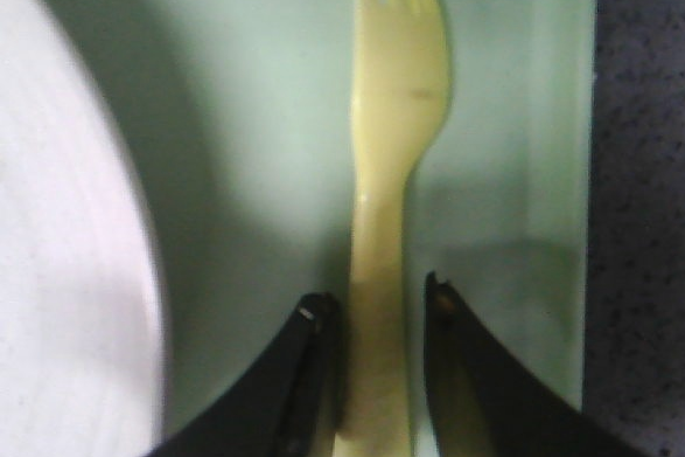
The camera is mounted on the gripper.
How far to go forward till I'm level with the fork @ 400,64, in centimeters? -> Roughly 2.0 cm
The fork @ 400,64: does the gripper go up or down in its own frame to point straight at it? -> Up
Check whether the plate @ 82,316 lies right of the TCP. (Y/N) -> N
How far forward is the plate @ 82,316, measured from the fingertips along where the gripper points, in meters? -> Roughly 0.011 m
